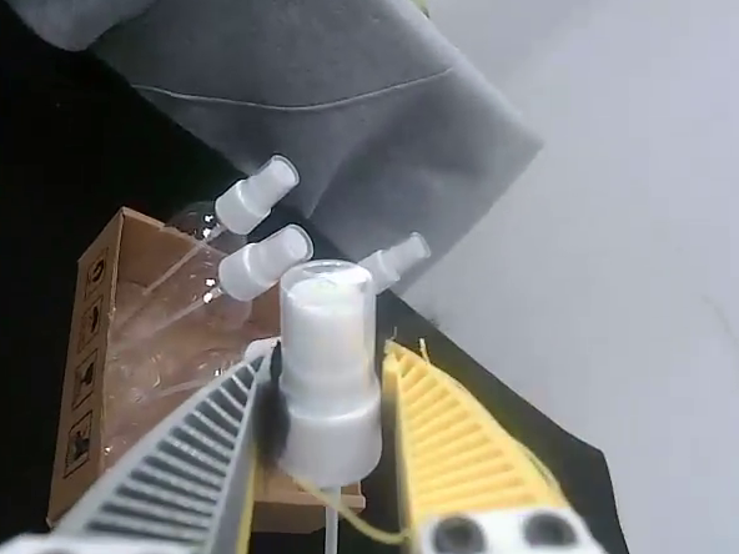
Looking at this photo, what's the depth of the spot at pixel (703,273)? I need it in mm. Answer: Roughly 881 millimeters from the viewpoint.
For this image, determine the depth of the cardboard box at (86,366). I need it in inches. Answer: Its depth is about 11 inches.
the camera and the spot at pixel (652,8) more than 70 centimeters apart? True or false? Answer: True.
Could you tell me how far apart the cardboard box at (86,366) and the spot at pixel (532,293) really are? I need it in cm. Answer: That's roughly 89 centimeters.
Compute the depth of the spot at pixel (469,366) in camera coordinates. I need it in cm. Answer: That's 66 centimeters.
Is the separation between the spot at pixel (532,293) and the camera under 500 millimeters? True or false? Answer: False.
